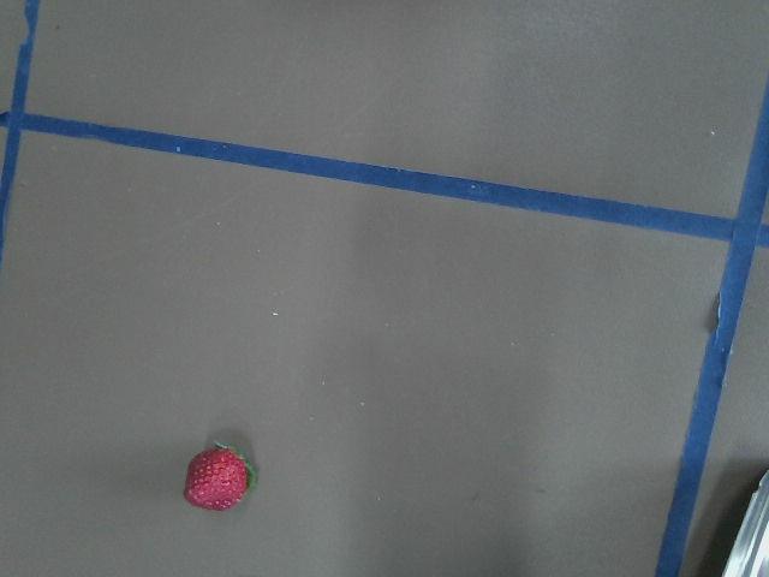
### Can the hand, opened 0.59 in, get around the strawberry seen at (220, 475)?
Nope

